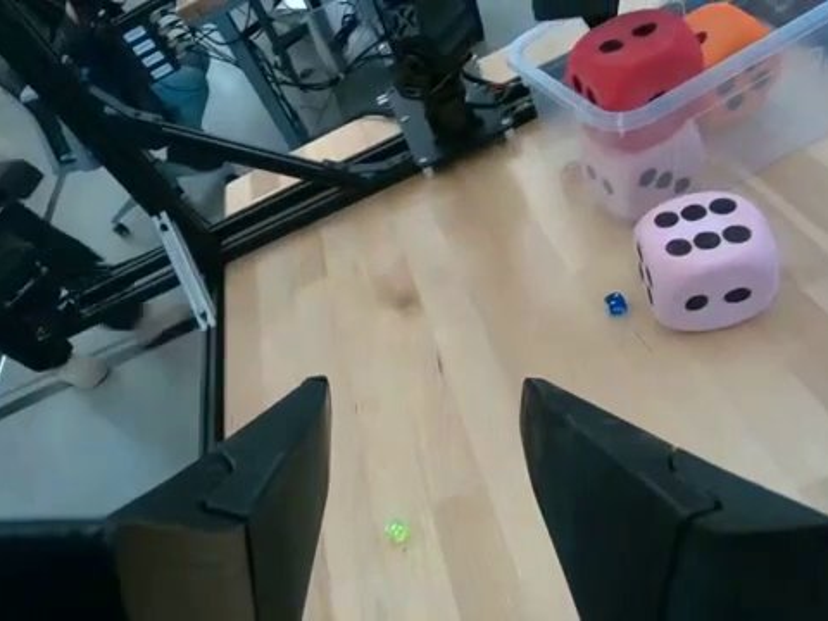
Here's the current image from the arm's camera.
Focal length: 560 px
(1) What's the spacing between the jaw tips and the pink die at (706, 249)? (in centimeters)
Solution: 36.4 centimeters
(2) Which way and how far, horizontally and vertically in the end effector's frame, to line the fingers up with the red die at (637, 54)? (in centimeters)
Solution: 18.2 centimeters right and 8.6 centimeters up
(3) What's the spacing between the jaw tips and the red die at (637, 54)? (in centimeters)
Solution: 41.4 centimeters
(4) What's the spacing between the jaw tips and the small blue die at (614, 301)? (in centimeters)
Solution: 41.5 centimeters
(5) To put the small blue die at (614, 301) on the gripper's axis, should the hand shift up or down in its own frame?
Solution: down
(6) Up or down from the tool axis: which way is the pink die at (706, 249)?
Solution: down
